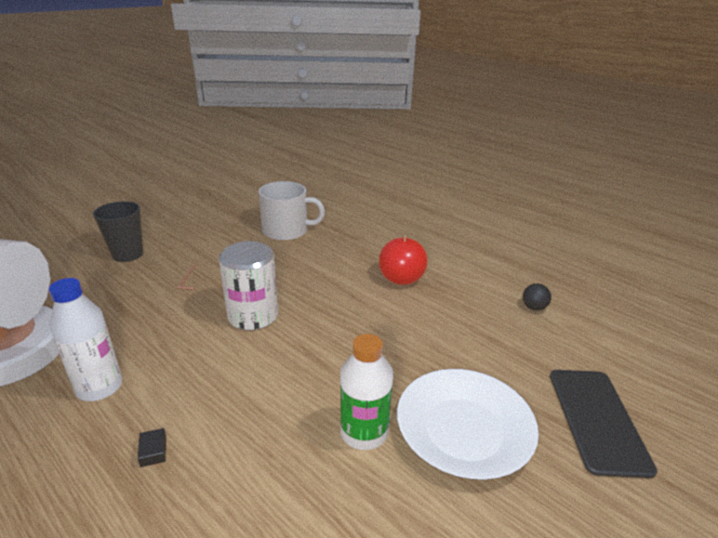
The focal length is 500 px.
Say the depth of the plate at pixel 468,424.
58.4 centimetres.
Measure how much further back the mug at pixel 287,211 is relative to the block at pixel 152,447.
38.9 centimetres.
Which sits further from the lens, the ball at pixel 537,296 or pixel 583,377?
The ball at pixel 537,296 lies farther out.
Need depth of pixel 667,445 from the camera.
It's about 56.8 centimetres away.
What's the length of the vector from pixel 676,260 to pixel 583,377?
Around 43.0 centimetres.
